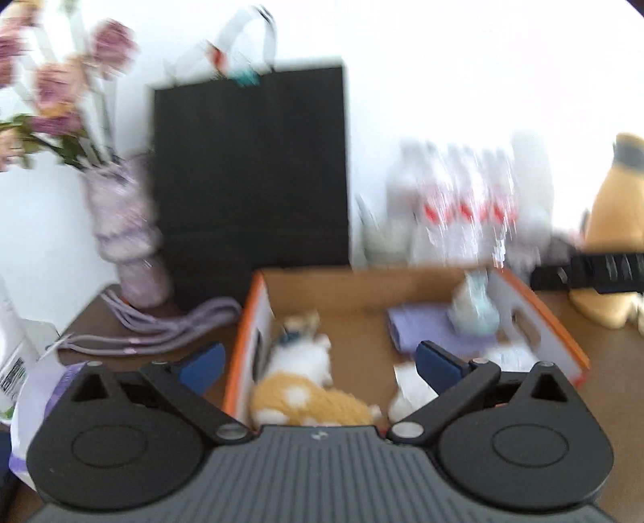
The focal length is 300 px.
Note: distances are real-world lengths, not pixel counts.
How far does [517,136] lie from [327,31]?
0.361 m

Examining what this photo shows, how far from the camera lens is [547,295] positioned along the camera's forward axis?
415mm

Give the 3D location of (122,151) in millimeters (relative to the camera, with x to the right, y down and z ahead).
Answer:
(-335, -201, 403)

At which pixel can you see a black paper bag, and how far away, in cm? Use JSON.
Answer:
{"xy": [250, 169], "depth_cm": 33.5}

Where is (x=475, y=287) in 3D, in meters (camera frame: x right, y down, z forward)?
(0.190, 0.022, 0.333)

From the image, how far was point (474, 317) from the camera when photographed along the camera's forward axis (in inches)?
12.62

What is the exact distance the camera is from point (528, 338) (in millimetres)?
291

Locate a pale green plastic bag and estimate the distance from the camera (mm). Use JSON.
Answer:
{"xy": [475, 310], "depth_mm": 322}

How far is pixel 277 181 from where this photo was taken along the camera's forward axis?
0.342 metres

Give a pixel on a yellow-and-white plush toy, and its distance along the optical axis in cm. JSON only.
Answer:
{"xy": [306, 386], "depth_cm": 23.1}

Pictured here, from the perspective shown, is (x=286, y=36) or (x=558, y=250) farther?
(x=558, y=250)

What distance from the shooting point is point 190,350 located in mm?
345

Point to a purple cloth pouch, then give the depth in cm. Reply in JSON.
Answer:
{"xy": [427, 326], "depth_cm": 35.3}

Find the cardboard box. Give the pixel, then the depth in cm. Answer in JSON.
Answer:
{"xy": [258, 318], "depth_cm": 31.5}

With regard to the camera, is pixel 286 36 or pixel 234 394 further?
pixel 286 36

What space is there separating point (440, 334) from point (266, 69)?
0.380 metres

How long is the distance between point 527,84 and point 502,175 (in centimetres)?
18.8

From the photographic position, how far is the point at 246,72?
293 mm

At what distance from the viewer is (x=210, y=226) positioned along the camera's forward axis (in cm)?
36.3

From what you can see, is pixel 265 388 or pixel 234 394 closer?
pixel 234 394

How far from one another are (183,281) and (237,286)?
81mm

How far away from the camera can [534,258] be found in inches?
17.84

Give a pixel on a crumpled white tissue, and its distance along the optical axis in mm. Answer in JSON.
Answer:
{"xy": [411, 394], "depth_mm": 252}
